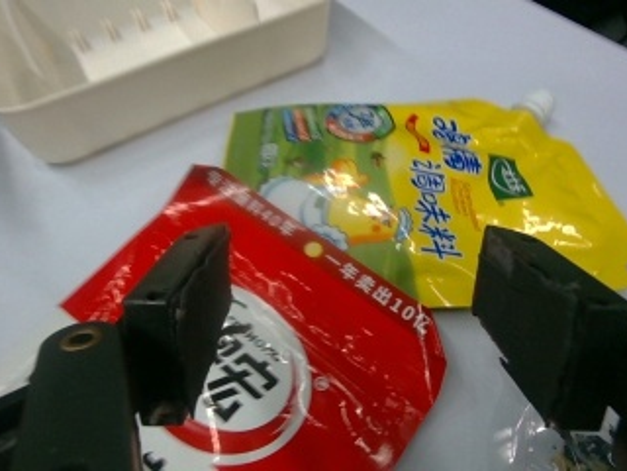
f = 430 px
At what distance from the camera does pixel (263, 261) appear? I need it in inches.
I'd estimate 7.9 in.
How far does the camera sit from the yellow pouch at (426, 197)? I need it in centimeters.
The depth is 21.9 cm.
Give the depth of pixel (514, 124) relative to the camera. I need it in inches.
Approximately 9.9 in.
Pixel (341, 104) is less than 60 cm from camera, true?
yes
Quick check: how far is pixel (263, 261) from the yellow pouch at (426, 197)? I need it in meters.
The distance is about 0.089 m.
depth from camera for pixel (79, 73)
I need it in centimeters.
Roughly 31.7 cm from the viewpoint.
